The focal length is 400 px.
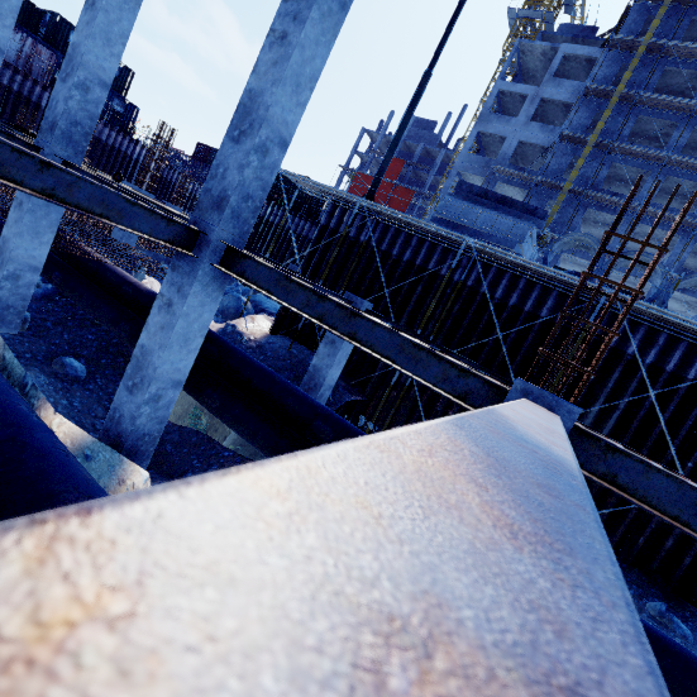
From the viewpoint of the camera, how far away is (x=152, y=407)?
628cm

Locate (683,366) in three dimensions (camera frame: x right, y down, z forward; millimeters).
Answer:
(9079, 482, 10786)

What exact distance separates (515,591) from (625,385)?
1343 cm

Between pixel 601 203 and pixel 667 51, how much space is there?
12.1 meters

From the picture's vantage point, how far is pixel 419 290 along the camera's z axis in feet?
46.6

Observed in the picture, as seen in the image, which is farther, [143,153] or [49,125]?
[143,153]

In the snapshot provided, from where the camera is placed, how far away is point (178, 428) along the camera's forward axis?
9.48 meters

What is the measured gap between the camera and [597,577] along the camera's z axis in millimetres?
431

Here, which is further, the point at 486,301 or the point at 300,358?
the point at 300,358

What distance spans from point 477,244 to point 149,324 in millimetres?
9248

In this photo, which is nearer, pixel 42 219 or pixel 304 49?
pixel 304 49

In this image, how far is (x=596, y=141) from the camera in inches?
1273

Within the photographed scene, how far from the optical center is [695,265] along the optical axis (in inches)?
1370

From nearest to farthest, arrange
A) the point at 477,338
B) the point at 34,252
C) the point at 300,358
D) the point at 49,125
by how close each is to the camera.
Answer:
the point at 49,125 → the point at 34,252 → the point at 477,338 → the point at 300,358

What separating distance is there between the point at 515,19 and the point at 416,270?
174 feet

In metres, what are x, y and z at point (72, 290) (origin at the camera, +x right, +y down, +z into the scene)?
(-7.14, -1.50, 10.65)

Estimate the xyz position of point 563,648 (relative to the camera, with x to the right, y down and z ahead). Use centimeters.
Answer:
(15, 21, 28)

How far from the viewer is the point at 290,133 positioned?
5.99 meters

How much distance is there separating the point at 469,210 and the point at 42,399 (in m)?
16.1

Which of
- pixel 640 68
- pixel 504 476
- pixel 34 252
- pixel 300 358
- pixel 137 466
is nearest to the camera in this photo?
pixel 504 476

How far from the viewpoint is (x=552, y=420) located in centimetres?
256

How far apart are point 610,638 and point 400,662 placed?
0.23 metres

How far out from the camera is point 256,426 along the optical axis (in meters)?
7.63
